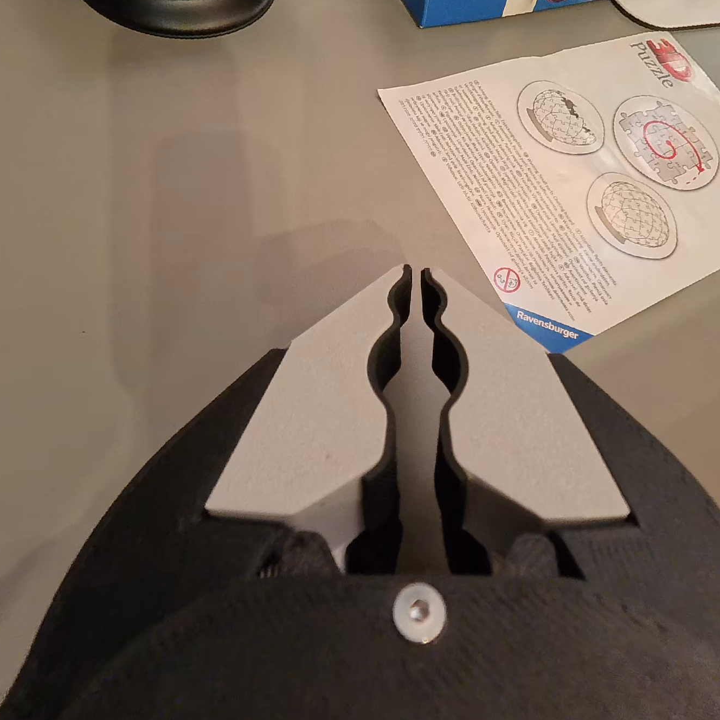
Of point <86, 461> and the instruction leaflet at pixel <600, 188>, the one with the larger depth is the instruction leaflet at pixel <600, 188>.
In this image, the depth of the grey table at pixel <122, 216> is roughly 17 centimeters.
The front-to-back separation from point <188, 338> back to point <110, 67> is 3 centimeters.
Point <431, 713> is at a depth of 5 centimeters.
